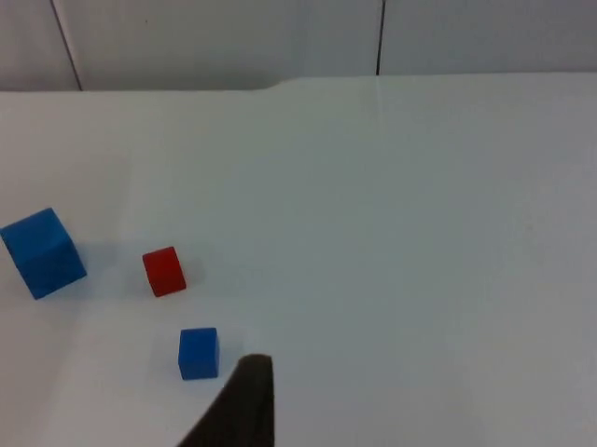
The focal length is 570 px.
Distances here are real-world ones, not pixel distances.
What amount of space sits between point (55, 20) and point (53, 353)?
1.430ft

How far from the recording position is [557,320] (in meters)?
0.483

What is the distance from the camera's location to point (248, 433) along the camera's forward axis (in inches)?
3.27

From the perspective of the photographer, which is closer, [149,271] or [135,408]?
[135,408]

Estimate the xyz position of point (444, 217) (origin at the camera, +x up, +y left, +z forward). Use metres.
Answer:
(0.022, -0.147, 0.571)

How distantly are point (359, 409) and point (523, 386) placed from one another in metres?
0.129

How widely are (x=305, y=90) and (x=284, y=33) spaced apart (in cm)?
7.4

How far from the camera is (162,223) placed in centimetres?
57.4

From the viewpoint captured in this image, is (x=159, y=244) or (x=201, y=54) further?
(x=201, y=54)

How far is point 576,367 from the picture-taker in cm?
45.3

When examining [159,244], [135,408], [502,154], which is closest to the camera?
[135,408]

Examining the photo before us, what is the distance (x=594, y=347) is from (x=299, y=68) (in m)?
0.490

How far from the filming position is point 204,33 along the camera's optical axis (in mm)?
716

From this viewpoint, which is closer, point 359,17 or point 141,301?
point 141,301

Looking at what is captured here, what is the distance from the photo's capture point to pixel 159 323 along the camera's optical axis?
491mm

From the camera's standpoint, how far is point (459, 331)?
478 mm

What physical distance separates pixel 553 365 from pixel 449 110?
35.5 centimetres

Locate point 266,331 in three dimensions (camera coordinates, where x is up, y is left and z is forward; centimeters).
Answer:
(-7.8, 2.7, 48.3)

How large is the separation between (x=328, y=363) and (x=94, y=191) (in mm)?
322

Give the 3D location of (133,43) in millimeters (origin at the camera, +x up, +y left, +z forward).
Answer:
(249, 206, 724)

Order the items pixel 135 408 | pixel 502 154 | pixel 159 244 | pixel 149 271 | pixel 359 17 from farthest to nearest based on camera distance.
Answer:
pixel 359 17 → pixel 502 154 → pixel 159 244 → pixel 149 271 → pixel 135 408

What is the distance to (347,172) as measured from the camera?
0.622 meters

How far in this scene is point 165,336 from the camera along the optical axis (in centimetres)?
48.2
